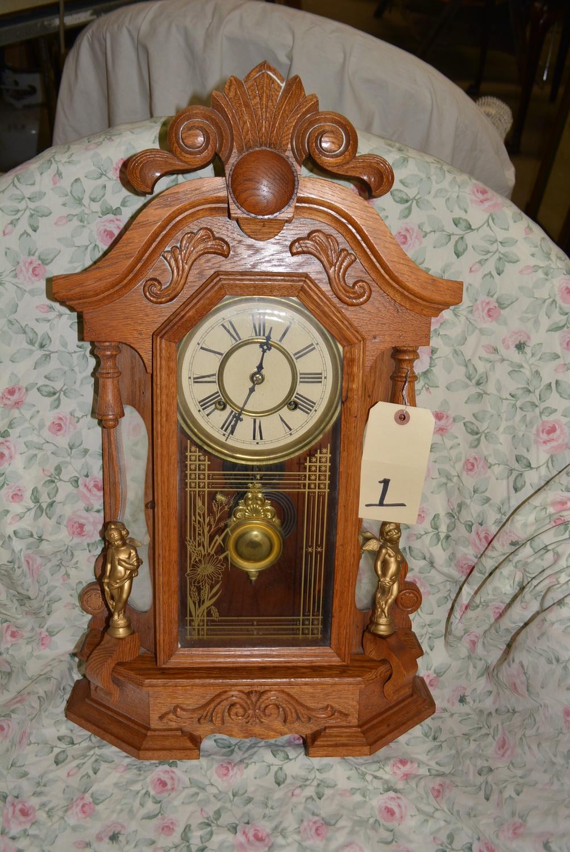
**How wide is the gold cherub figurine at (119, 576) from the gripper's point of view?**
31 mm.

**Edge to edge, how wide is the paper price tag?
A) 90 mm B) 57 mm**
B

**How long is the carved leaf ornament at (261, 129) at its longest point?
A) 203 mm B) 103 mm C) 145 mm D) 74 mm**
A

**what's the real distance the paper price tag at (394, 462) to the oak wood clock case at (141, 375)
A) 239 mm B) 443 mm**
A

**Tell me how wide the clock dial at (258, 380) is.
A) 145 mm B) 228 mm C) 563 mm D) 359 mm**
A

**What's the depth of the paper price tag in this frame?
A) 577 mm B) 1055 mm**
B

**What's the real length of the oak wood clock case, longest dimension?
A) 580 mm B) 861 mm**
A

